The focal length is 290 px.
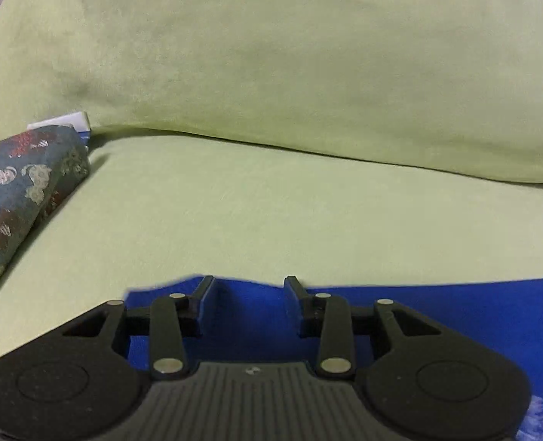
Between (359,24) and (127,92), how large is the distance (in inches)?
11.91

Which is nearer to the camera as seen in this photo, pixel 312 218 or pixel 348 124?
pixel 312 218

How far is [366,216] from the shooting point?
202mm

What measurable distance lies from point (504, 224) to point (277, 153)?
0.225 m

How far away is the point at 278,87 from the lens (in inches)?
10.53

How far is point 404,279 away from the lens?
0.159 metres

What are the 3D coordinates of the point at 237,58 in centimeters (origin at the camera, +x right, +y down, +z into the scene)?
(-3.3, -16.7, 25.8)

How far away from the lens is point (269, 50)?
0.797 feet

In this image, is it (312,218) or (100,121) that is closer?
(312,218)

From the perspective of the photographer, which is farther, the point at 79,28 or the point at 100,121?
the point at 100,121

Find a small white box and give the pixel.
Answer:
[67, 123]

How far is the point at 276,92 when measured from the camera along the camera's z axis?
0.273 metres

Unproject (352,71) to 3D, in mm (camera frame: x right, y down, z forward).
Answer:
(76, -138, 232)

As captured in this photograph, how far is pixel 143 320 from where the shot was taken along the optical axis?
0.271 feet

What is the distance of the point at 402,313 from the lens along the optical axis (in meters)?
0.085

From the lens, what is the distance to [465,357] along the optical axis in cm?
5.4

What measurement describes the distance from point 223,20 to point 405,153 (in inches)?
8.92

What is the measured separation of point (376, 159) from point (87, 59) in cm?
40.9

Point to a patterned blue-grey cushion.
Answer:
[9, 206]

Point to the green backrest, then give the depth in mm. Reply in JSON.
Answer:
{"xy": [297, 64], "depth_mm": 244}
